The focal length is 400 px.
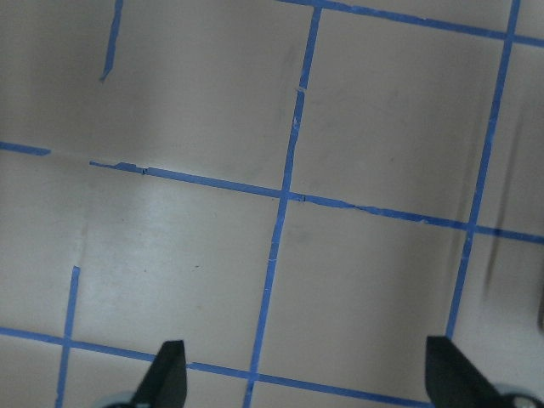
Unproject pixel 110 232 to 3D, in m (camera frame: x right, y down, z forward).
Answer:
(-0.207, 0.036, 0.503)

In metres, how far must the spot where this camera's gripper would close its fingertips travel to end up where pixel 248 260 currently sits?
0.34

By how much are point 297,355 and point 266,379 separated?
5.2cm

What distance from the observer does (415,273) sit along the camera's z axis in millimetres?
499

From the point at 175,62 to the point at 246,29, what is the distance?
97mm

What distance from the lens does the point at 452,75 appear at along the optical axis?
482mm

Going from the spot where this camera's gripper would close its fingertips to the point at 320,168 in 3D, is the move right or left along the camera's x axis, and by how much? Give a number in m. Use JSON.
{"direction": "right", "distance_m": 0.046}

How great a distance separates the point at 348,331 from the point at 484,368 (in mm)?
181

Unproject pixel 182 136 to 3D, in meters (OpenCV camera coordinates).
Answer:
(-0.114, -0.084, 0.494)

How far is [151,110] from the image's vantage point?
492mm

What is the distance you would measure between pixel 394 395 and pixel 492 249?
0.737 ft

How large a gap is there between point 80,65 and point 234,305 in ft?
1.17

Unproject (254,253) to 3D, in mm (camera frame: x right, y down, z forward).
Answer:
(-24, 63, 502)

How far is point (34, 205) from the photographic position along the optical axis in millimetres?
503

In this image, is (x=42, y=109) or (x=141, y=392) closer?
(x=141, y=392)

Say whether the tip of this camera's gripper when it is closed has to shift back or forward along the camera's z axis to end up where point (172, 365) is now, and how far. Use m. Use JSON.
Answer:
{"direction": "back", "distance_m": 0.032}

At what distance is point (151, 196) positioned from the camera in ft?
1.64

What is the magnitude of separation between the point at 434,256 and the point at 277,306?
0.683 ft

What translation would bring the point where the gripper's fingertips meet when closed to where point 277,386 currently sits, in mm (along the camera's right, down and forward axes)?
(-7, 179, 352)

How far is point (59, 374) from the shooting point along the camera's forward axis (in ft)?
1.70

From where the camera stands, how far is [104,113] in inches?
19.44

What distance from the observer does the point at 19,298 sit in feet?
1.68

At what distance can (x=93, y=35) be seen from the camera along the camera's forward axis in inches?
19.21

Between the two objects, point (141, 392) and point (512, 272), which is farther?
point (512, 272)
